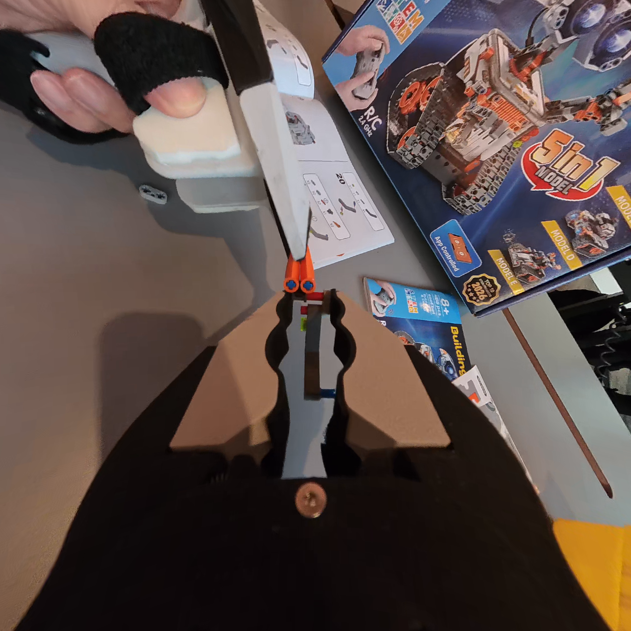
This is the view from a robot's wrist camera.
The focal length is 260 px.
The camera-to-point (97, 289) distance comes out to 14 cm.
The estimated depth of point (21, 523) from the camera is 10 cm.
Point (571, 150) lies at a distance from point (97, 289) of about 35 cm.
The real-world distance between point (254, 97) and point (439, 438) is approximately 13 cm.
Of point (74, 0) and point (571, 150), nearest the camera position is point (74, 0).
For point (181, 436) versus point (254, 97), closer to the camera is point (181, 436).
